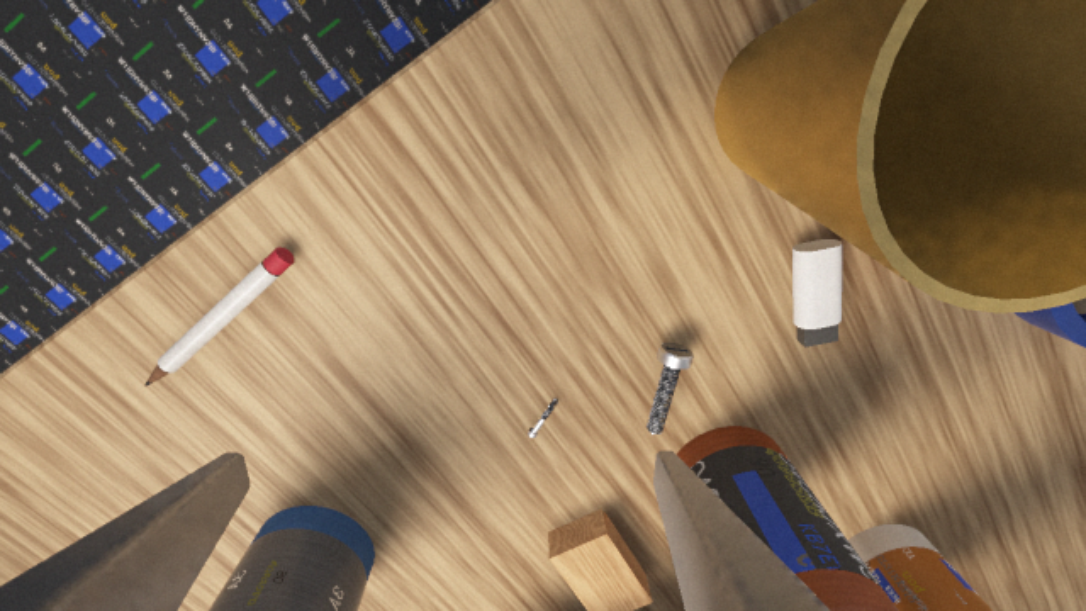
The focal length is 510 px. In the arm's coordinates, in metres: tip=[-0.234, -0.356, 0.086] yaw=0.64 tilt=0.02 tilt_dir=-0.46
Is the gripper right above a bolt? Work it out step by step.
Bolt: at (543, 418)
Going straight down, the gripper lands at: (483, 319)
Error right in the image: about 0.027 m
Error up in the image: about -0.049 m
Image right, in the arm's axes = (cos(yaw), sin(yaw)) = (cos(0.64), sin(0.64)) = (0.802, 0.597)
Image up, in the arm's axes = (-sin(yaw), cos(yaw)) = (-0.597, 0.802)
Move = error right * image right + error up * image up = 0.027 * (0.802, 0.597) + (-0.049) * (-0.597, 0.802) = (0.051, -0.023) m
New position = tip + move = (-0.234, -0.356) + (0.051, -0.023) = (-0.183, -0.379) m
Distance to move = sqrt(0.051^2 + (-0.023)^2) = 0.056 m
Lined up (within 0.02 m)? 0.056 >= 0.02, so no
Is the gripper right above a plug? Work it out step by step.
Plug: at (817, 291)
Going straight down, the gripper lands at: (483, 319)
Error right in the image: about 0.138 m
Error up in the image: about 0.017 m
Image right, in the arm's axes = (cos(yaw), sin(yaw)) = (cos(0.64), sin(0.64)) = (0.802, 0.597)
Image up, in the arm's axes = (-sin(yaw), cos(yaw)) = (-0.597, 0.802)
Move = error right * image right + error up * image up = 0.138 * (0.802, 0.597) + 0.017 * (-0.597, 0.802) = (0.101, 0.096) m
New position = tip + move = (-0.234, -0.356) + (0.101, 0.096) = (-0.133, -0.260) m
Distance to move = sqrt(0.101^2 + 0.096^2) = 0.139 m
Lined up (within 0.02 m)? 0.139 >= 0.02, so no
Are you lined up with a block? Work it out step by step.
Block: at (598, 564)
Going straight down, the gripper lands at: (483, 319)
Error right in the image: about 0.053 m
Error up in the image: about -0.126 m
Image right, in the arm's axes = (cos(yaw), sin(yaw)) = (cos(0.64), sin(0.64)) = (0.802, 0.597)
Image up, in the arm's axes = (-sin(yaw), cos(yaw)) = (-0.597, 0.802)
Move = error right * image right + error up * image up = 0.053 * (0.802, 0.597) + (-0.126) * (-0.597, 0.802) = (0.118, -0.069) m
New position = tip + move = (-0.234, -0.356) + (0.118, -0.069) = (-0.116, -0.425) m
Distance to move = sqrt(0.118^2 + (-0.069)^2) = 0.137 m
Lined up (within 0.02 m)? 0.137 >= 0.02, so no
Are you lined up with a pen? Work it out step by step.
Pen: at (223, 313)
Going straight down, the gripper lands at: (483, 319)
Error right in the image: about -0.105 m
Error up in the image: about 0.006 m
Image right, in the arm's axes = (cos(yaw), sin(yaw)) = (cos(0.64), sin(0.64)) = (0.802, 0.597)
Image up, in the arm's axes = (-sin(yaw), cos(yaw)) = (-0.597, 0.802)
Move = error right * image right + error up * image up = -0.105 * (0.802, 0.597) + 0.006 * (-0.597, 0.802) = (-0.088, -0.058) m
New position = tip + move = (-0.234, -0.356) + (-0.088, -0.058) = (-0.322, -0.414) m
Distance to move = sqrt((-0.088)^2 + (-0.058)^2) = 0.105 m
Lined up (within 0.02 m)? 0.105 >= 0.02, so no
